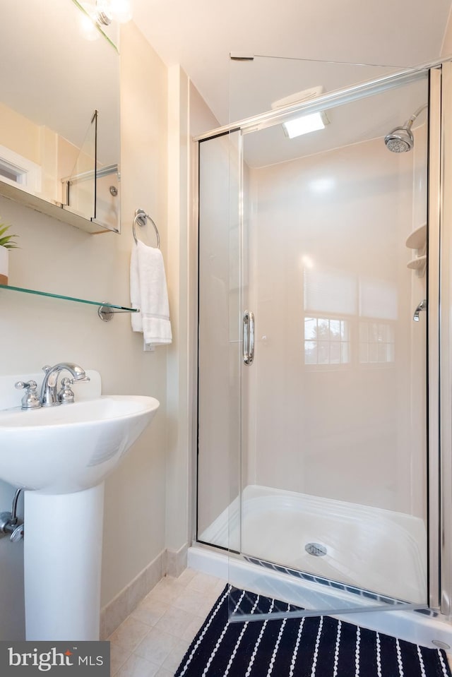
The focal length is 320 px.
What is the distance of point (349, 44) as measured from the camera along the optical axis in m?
1.42

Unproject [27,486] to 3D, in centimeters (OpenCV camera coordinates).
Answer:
(-45, 34, 74)

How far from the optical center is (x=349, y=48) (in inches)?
56.8

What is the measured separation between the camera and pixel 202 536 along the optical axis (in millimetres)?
1646

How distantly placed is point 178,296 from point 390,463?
1563mm

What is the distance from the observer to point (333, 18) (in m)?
1.30

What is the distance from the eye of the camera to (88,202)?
1068mm

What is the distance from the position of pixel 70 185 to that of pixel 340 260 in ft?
5.32

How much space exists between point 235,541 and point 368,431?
3.35 ft

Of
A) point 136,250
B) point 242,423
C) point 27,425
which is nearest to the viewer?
point 27,425

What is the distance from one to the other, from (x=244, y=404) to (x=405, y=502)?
1.05 metres

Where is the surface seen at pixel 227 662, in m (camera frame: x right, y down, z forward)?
(0.00, 1.11, 1.11)

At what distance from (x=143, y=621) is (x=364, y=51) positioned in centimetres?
258

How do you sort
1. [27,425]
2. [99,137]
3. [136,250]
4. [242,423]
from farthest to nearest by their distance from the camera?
[242,423] → [136,250] → [99,137] → [27,425]

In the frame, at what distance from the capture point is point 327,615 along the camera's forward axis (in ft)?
4.35

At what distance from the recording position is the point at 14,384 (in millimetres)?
886

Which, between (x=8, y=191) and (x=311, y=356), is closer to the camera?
(x=8, y=191)

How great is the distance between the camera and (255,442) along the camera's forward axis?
85.8 inches

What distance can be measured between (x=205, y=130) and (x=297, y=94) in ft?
1.71

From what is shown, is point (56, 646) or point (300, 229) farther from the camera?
point (300, 229)

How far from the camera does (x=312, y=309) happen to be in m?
2.16

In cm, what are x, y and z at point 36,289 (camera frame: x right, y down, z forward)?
(-57, -15, 97)

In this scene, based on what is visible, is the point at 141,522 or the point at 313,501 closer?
the point at 141,522
